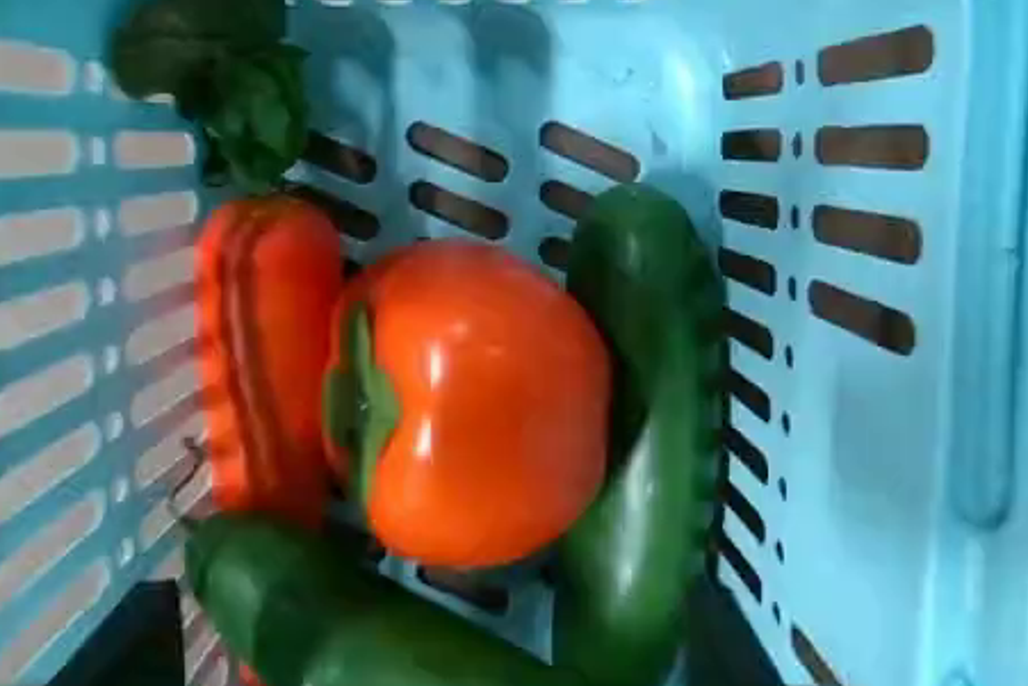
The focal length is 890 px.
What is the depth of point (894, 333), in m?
0.164
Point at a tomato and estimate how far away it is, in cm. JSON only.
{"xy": [468, 368], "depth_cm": 20.8}
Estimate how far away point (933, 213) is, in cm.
15.1
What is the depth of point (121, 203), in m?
0.216
